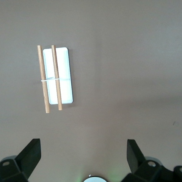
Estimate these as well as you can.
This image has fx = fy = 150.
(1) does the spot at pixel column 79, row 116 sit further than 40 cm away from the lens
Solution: Yes
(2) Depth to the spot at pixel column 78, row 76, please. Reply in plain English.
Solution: About 64.0 cm.
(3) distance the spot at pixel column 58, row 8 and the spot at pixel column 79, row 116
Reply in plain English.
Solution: roughly 46.6 cm
